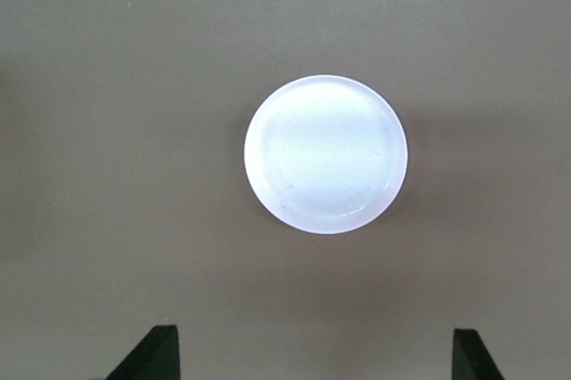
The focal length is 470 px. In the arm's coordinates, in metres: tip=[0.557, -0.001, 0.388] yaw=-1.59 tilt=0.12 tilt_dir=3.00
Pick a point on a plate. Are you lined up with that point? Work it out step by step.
Plate: pixel (325, 152)
Going straight down, the gripper lands at: (342, 143)
Error right in the picture ~ -0.021 m
Error up in the picture ~ -0.011 m
Picture right, in the arm's axes = (cos(yaw), sin(yaw)) = (cos(-1.59), sin(-1.59)) = (-0.019, -1.000)
Picture up, in the arm's axes = (-sin(yaw), cos(yaw)) = (1.000, -0.019)
Move = error right * picture right + error up * picture up = -0.021 * (-0.019, -1.000) + (-0.011) * (1.000, -0.019) = (-0.011, 0.021) m
New position = tip + move = (0.557, -0.001) + (-0.011, 0.021) = (0.546, 0.020) m
Distance to move = sqrt((-0.011)**2 + 0.021**2) = 0.024 m
Lined up (within 0.02 m)? 0.024 >= 0.02, so no
